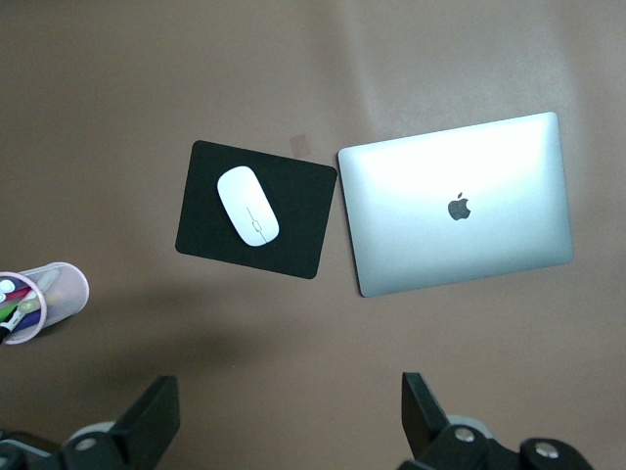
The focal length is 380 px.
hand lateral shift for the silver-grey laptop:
Right 8.5 inches
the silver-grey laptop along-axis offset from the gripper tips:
14.4 inches
